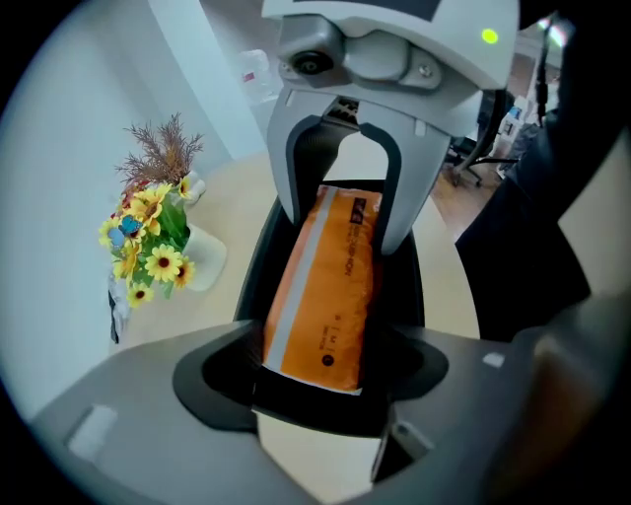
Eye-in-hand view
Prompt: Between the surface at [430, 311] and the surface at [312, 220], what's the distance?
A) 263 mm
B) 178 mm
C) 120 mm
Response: B

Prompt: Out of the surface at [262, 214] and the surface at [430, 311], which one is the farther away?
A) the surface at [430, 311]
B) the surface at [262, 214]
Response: B

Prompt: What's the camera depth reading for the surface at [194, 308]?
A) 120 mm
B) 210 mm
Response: B

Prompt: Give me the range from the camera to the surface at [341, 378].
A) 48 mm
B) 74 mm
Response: B

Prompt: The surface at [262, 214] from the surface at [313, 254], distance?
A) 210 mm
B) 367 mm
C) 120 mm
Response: A

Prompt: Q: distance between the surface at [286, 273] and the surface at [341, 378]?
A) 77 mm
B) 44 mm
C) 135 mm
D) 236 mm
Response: A

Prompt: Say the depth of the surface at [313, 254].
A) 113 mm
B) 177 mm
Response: A

